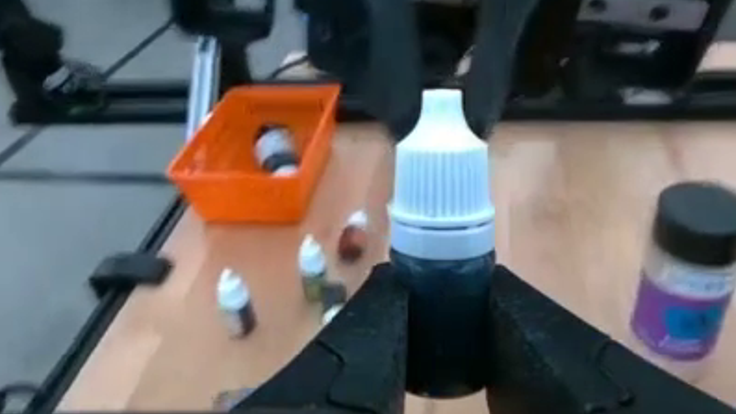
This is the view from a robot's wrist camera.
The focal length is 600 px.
Input: Jaw opening for the bottle at column 440, row 208 in meters? Digits only.
Output: 0.017
Input: If I'm looking through this camera, how far away is the bottle at column 440, row 208 in meters? Digits only.
Output: 0.093
Input: Actual length of the bottle at column 440, row 208, please. [meters] Digits only.
Output: 0.049
